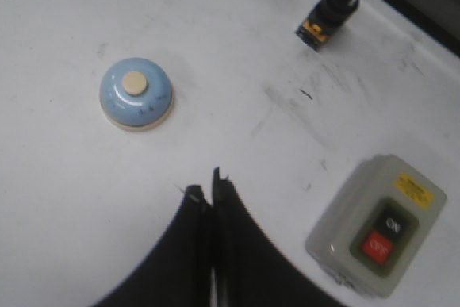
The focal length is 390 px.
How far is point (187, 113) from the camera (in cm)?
34.5
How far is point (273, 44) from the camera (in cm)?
37.0
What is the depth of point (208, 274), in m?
0.092
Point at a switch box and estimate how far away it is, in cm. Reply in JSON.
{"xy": [367, 237], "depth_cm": 27.9}
